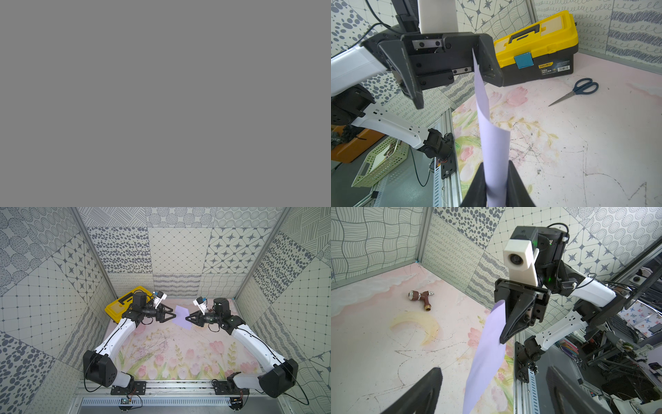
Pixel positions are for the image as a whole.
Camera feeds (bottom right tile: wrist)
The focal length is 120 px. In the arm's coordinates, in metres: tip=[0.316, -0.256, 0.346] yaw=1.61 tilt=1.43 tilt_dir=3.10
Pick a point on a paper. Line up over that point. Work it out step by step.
Paper: at (488, 350)
Going straight down, the gripper lands at: (472, 396)
Offset right in the image: about 0.008 m
Offset up in the image: about 0.041 m
Image right, in the arm's axes = (cos(yaw), sin(yaw)) = (cos(1.61), sin(1.61)) = (-0.039, 0.999)
Image up, in the arm's axes = (-sin(yaw), cos(yaw)) = (-0.999, -0.039)
Move = offset right * image right + offset up * image up = 0.008 * (-0.039, 0.999) + 0.041 * (-0.999, -0.039) = (-0.041, 0.006) m
Goal = tip + move = (0.316, -0.256) + (-0.041, 0.006) = (0.275, -0.250) m
Length of the move = sqrt((-0.041)^2 + 0.006^2) = 0.041 m
Already lined up (within 0.02 m)? 0.041 >= 0.02, so no
